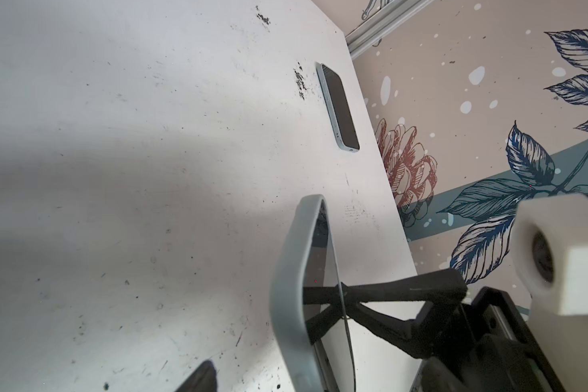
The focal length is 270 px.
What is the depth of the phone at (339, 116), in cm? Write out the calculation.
True size ≈ 15.3 cm
Opposite edges: (326, 66), (349, 150)
Size in the image = sqrt((349 - 326)^2 + (150 - 66)^2) = 87 px
Distance = focal length * true size / size in the image = 270 * 15.3 / 87 = 47.5 cm
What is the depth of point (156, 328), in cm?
17.2
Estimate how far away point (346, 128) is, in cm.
49.2
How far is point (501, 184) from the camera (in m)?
0.569
